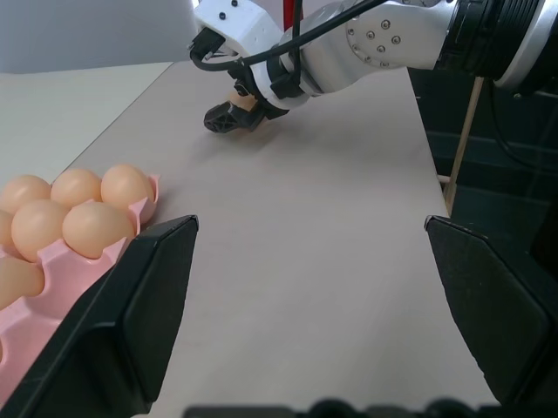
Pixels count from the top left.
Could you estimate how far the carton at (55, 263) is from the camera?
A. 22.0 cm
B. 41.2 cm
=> A
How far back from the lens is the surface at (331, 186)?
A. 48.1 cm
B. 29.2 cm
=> B
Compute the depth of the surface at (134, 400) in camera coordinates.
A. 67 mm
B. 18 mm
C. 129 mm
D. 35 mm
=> A
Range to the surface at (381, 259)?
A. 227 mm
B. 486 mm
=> A
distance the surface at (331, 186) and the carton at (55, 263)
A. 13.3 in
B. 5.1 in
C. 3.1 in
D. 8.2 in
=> D
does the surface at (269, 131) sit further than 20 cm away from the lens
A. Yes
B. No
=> A
